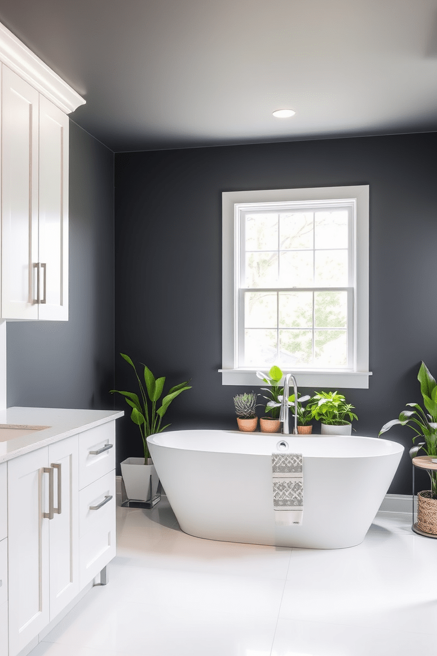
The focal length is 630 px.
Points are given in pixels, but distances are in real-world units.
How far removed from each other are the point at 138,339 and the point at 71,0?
2.71m

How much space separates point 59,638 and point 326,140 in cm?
355

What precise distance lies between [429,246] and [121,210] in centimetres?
228

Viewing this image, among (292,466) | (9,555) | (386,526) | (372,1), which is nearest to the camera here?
(9,555)

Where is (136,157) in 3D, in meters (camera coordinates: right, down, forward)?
(-0.63, -1.31, 4.78)

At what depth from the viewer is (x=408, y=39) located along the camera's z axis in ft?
9.49

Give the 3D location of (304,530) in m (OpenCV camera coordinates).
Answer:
(0.49, 1.16, 3.62)

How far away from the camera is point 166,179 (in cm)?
473

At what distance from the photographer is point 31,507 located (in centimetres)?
232

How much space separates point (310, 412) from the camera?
439cm

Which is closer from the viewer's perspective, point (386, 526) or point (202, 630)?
point (202, 630)

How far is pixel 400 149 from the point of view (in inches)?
173

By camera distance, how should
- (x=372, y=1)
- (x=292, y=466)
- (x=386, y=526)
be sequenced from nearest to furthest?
(x=372, y=1), (x=292, y=466), (x=386, y=526)

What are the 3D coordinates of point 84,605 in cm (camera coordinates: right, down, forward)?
(-62, 128, 287)

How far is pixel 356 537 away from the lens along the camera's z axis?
3.68 meters

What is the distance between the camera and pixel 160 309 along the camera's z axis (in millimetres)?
4764

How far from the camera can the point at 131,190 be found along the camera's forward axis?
4.79 metres

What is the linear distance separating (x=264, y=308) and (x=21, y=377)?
6.35ft

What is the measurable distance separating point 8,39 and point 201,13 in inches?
31.9

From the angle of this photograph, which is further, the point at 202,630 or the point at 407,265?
the point at 407,265

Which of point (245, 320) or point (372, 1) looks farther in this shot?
point (245, 320)

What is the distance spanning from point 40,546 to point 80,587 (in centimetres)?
47

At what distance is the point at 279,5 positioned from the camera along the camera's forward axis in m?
2.55
